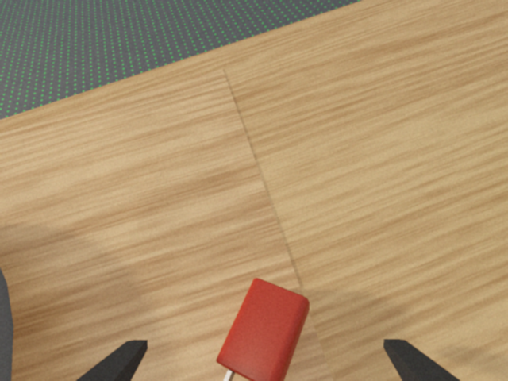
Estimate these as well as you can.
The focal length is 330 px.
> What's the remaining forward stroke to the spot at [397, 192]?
approximately 0.052 metres
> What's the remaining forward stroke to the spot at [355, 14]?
approximately 0.169 metres
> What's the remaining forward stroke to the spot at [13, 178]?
approximately 0.096 metres
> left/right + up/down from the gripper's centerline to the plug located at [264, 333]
right: 0.000 metres, then up: 0.004 metres
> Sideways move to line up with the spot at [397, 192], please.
right: 0.069 metres
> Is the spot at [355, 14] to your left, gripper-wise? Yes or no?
no
